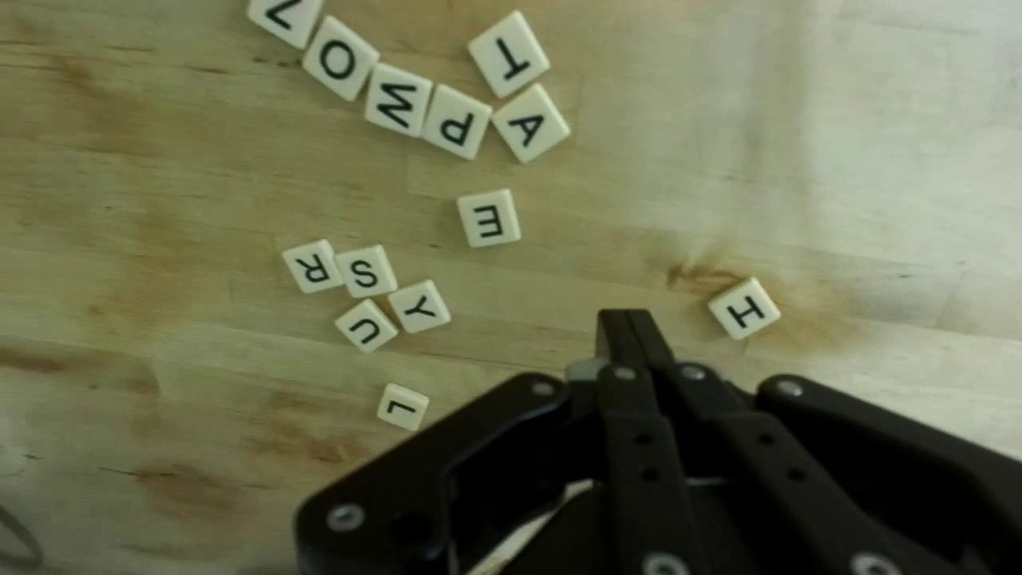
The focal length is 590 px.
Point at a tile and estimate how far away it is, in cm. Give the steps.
Position in the image: (505, 50)
Endpoints: (481, 71), (536, 38)
Span in pixels = sqrt((536 - 481)^2 + (71 - 38)^2) = 64 px
Actual span: about 1.9 cm
Distance = focal length * actual span / span in pixels = 590 * 1.9 / 64 = 17.5 cm
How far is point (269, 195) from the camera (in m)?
0.21
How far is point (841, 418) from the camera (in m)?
0.11
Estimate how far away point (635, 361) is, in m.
0.14
